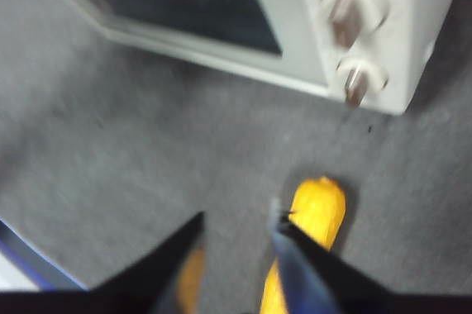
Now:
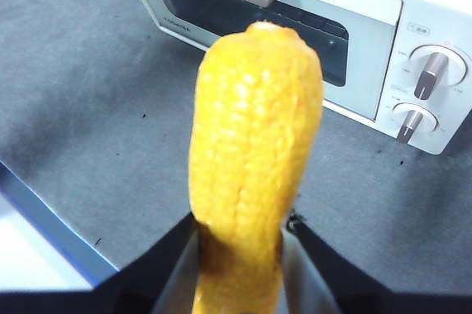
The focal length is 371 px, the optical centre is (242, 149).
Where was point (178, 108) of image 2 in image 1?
[134, 111]
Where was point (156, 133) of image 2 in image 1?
[114, 141]
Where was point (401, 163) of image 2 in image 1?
[369, 130]
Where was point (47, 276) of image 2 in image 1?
hidden
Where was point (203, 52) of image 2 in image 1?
[153, 48]
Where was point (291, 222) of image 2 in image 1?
on the gripper
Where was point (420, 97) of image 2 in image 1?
[343, 48]
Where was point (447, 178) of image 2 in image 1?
[423, 138]
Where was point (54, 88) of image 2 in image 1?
[15, 112]
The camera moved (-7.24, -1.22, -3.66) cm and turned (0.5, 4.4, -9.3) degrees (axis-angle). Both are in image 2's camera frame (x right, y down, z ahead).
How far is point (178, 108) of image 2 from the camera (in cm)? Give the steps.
Same point in image 1: (134, 111)
Lens distortion: small
Corrected for the turn = (134, 111) rotated by (-0.5, -4.4, 9.3) degrees = (110, 94)
Parallax in x = 110 - 178 = -68 px
Pixels from centre = 110 - 242 = -132 px
Depth = (focal length * move right - pixels from centre * move ahead) / parallax = (371 * (-7.24) - (-132) * (-3.66)) / (-68) = (-2686.04 - 483.12) / (-68) = -3169.16 / (-68) = 46.6 cm
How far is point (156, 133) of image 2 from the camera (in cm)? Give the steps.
Same point in image 1: (114, 141)
Lens distortion: small
Corrected for the turn = (114, 141) rotated by (-0.5, -4.4, 9.3) degrees = (84, 120)
Parallax in x = 84 - 156 = -72 px
Pixels from centre = 84 - 242 = -158 px
Depth = (focal length * move right - pixels from centre * move ahead) / parallax = (371 * (-7.24) - (-158) * (-3.66)) / (-72) = (-2686.04 - 578.28) / (-72) = -3264.32 / (-72) = 45.3 cm
